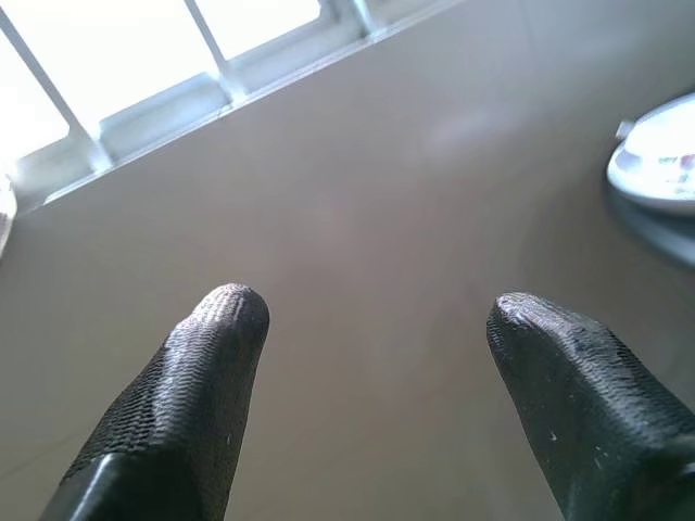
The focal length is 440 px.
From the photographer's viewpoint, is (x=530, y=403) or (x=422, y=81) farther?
(x=422, y=81)

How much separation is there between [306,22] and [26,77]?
1.000ft

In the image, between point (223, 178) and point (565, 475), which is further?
point (223, 178)

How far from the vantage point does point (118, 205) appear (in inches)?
17.21

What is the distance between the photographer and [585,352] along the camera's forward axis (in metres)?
0.070

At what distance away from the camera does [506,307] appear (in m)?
0.092

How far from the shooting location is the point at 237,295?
0.091m

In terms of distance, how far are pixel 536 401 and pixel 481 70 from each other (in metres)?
0.521

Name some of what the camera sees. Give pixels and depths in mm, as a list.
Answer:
- plate (657, 163): 425 mm

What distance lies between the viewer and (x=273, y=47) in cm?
51.8

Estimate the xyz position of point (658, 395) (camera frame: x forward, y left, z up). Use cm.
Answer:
(6.1, -4.2, -1.9)

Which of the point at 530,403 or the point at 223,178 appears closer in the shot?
the point at 530,403

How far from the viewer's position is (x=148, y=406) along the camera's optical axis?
0.061 m

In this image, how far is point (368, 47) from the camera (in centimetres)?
47.1

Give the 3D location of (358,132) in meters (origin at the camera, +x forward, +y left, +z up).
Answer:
(0.495, -0.008, 0.142)

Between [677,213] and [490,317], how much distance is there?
356 mm

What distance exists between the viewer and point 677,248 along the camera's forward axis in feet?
1.181

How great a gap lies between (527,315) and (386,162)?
448 mm
